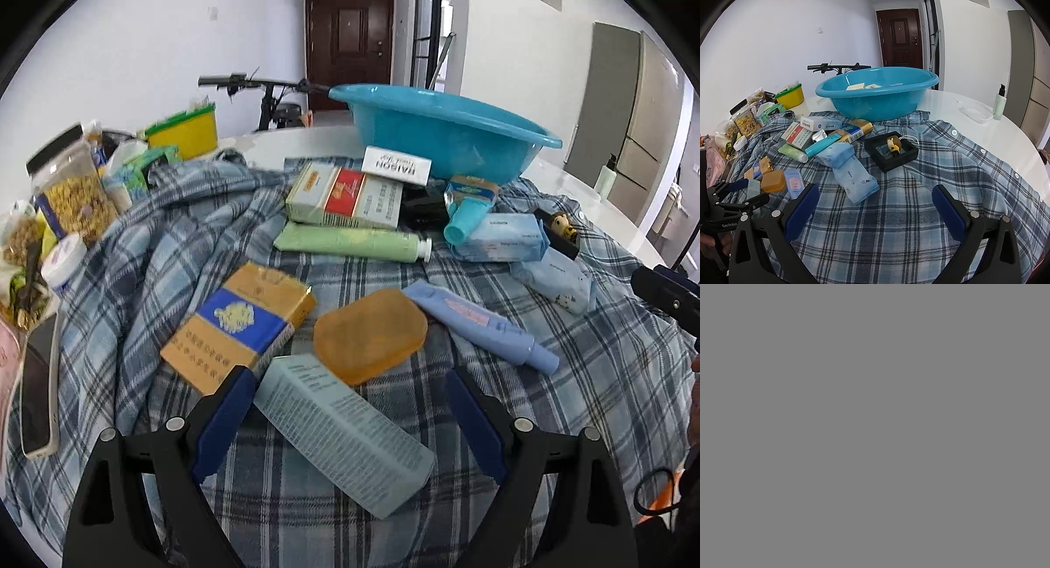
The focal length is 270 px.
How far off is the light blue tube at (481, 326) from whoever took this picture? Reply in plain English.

Close to 14.4 cm.

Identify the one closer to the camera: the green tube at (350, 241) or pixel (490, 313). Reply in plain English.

I'd say pixel (490, 313).

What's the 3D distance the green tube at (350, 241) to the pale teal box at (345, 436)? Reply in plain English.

Roughly 13.8 cm in a straight line.

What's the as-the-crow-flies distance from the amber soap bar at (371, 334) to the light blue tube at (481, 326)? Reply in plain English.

Close to 6.6 cm.

